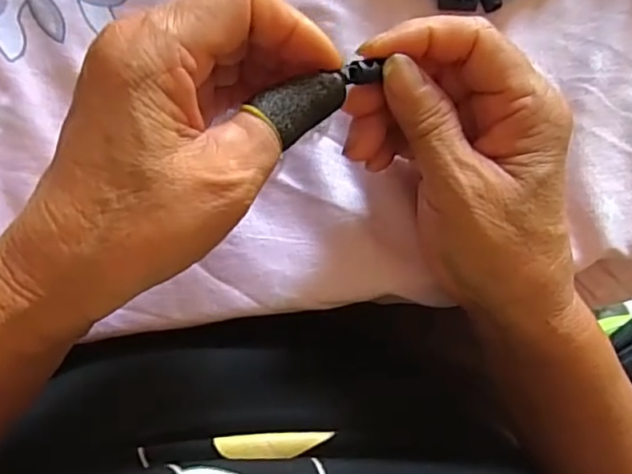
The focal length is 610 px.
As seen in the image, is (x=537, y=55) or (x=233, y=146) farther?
(x=537, y=55)

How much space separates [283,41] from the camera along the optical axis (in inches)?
8.48

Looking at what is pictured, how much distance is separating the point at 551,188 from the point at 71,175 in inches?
6.69

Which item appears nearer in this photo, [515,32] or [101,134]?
[101,134]

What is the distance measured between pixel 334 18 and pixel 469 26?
0.295 ft

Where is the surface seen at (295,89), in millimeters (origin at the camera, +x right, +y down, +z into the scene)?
(-7, -53, 221)

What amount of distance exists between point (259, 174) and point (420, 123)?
0.223 ft

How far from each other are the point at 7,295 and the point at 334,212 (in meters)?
0.144

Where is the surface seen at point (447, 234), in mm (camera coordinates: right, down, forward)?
(52, -1, 237)

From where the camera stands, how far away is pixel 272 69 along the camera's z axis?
0.788 ft

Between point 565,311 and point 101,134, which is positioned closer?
point 101,134

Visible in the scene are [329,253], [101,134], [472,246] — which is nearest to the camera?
[101,134]

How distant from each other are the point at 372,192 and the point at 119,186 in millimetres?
134

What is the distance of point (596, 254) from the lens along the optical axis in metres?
0.291

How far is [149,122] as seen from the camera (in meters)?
0.191

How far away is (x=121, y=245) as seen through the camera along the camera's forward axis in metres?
0.192

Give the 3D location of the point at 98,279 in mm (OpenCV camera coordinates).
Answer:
(-68, 14, 196)

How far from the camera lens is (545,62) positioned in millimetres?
298

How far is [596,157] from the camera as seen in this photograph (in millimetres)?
293

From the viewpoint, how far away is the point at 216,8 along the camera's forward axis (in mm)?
198

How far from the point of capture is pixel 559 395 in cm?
26.6

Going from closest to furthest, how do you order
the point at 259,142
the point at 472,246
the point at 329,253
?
the point at 259,142 < the point at 472,246 < the point at 329,253

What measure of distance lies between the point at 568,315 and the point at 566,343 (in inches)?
0.49
